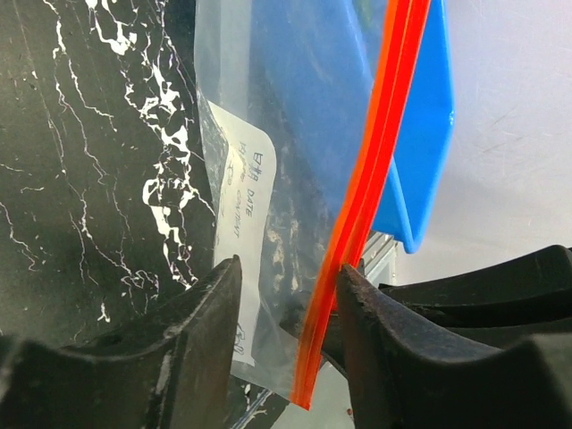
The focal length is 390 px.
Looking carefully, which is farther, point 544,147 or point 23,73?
point 544,147

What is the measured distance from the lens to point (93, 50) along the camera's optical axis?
25.9 cm

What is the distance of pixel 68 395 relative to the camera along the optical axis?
44 mm

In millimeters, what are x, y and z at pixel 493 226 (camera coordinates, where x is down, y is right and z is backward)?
(23, 395, -724)

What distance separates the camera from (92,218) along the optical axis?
0.880ft

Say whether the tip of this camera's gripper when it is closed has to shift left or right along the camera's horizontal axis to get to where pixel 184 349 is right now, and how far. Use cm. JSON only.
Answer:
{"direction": "left", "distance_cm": 2.0}

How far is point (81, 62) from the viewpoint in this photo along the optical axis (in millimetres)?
252

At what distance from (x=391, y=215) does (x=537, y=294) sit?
0.327 m

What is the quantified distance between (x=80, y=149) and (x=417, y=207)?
0.447 metres

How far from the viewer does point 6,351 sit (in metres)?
0.035

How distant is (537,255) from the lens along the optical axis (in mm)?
157

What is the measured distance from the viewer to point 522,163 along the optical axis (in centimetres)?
66.2

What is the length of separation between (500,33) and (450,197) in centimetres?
29.2

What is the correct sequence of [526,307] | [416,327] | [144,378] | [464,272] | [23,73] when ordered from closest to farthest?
1. [144,378]
2. [416,327]
3. [526,307]
4. [23,73]
5. [464,272]

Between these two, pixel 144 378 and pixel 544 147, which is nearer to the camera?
pixel 144 378

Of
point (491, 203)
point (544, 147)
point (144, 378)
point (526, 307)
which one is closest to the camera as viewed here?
point (144, 378)

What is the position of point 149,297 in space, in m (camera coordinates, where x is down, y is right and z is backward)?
(0.067, -0.110, -0.314)

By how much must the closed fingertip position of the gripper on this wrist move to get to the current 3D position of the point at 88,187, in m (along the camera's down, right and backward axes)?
(-0.039, -0.135, -0.114)

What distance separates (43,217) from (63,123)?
0.061m

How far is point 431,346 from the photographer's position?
0.067 meters

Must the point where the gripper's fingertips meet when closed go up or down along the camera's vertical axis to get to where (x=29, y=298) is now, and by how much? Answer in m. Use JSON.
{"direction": "down", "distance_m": 0.032}

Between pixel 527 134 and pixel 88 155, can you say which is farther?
pixel 527 134

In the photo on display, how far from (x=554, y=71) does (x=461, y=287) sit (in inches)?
23.91

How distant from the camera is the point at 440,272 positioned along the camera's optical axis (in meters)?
0.815

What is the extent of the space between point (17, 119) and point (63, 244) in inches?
3.17

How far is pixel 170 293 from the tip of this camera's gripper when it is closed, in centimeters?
21.3

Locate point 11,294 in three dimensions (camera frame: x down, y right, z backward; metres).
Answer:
(0.048, -0.164, -0.229)
